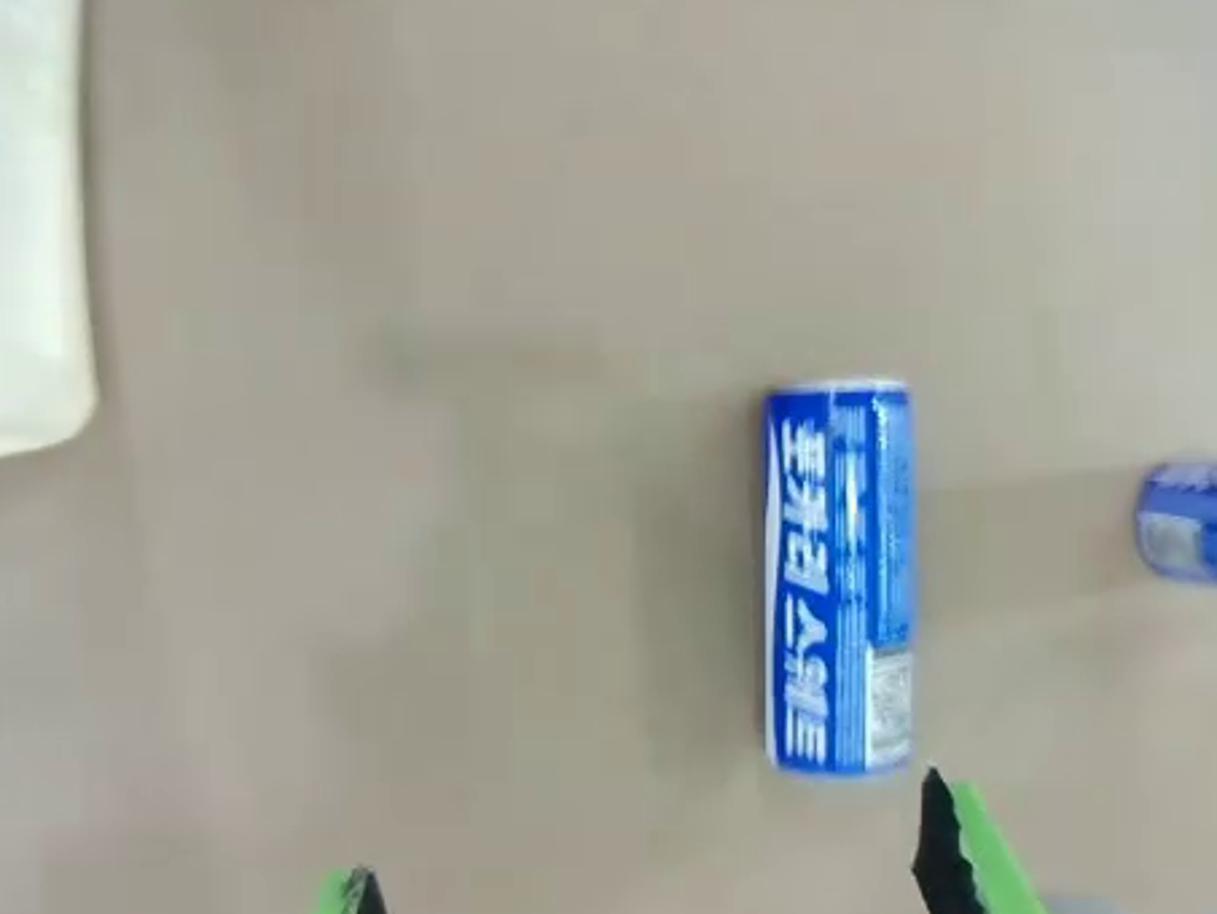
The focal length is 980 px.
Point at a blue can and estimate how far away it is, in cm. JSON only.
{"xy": [842, 444], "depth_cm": 30.3}
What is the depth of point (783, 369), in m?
0.346
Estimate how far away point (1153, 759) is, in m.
0.399
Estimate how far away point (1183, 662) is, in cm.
39.6
